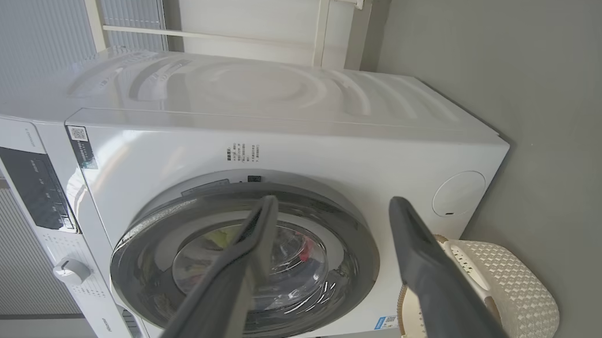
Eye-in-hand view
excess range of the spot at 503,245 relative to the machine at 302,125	71 millimeters
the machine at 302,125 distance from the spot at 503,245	420 millimeters
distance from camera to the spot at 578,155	351 millimeters
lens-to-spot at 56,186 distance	400 millimeters
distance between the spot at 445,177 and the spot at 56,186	579 millimeters
